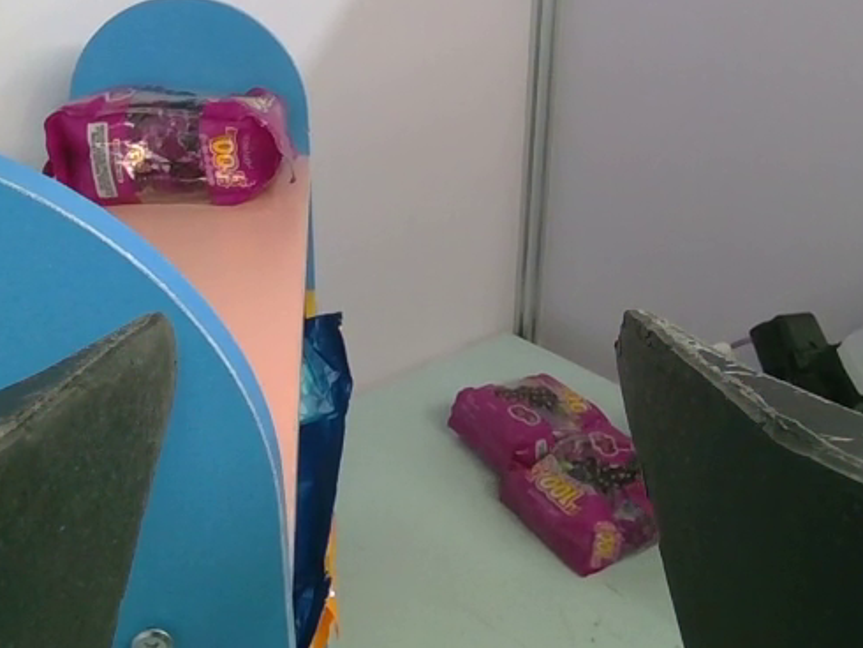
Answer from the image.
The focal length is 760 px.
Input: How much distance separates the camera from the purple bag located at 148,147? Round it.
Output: The depth is 51cm.
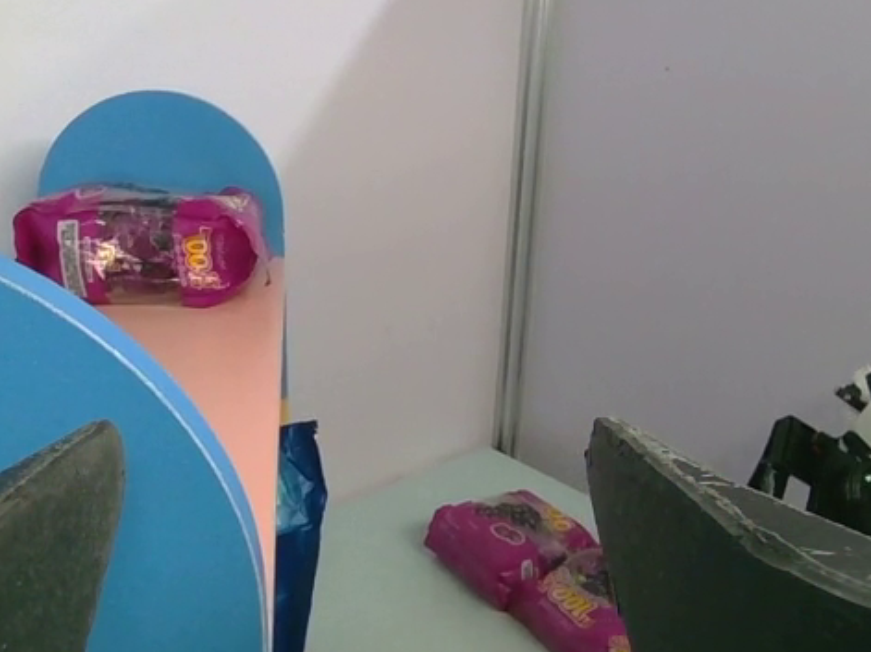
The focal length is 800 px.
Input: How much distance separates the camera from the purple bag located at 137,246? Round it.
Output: The depth is 52cm.
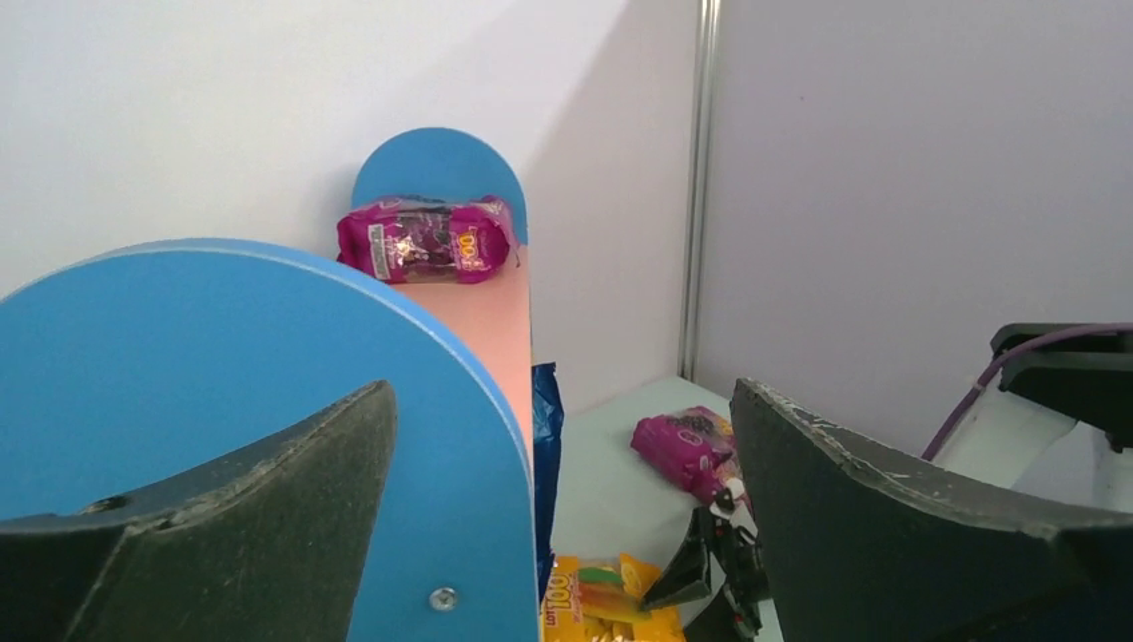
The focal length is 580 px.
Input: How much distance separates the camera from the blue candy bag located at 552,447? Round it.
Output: The depth is 43cm.
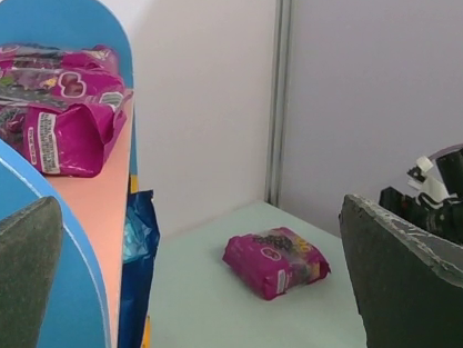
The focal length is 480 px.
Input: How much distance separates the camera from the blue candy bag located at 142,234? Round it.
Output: The depth is 48cm.
